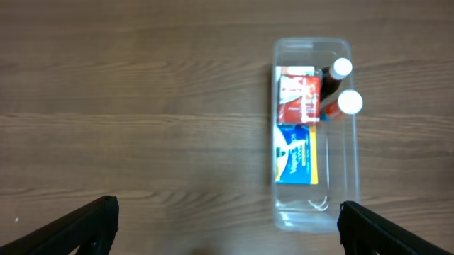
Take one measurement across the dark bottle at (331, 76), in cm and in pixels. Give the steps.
Real size ≈ 6.9 cm
Edge pixels: (321, 90), (345, 59)
Size in the image = √((345 − 321)² + (90 − 59)²) = 39 px
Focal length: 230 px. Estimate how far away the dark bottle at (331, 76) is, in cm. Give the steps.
Depth = focal length × real size / size in the image = 230 × 6.9 / 39 = 40.7 cm
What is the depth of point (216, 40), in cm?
51.7
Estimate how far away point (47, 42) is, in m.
0.540
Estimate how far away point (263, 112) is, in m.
0.485
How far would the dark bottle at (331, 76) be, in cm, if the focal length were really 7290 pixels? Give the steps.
Depth = focal length × real size / size in the image = 7290 × 6.9 / 39 = 1289.8 cm
